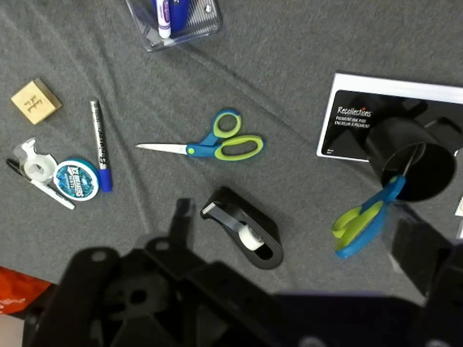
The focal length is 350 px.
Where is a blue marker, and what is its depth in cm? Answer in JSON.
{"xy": [101, 144], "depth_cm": 57.1}
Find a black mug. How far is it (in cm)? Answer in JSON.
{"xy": [401, 149], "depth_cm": 40.8}
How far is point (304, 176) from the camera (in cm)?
57.4
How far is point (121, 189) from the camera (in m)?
0.620
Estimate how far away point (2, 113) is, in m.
0.574
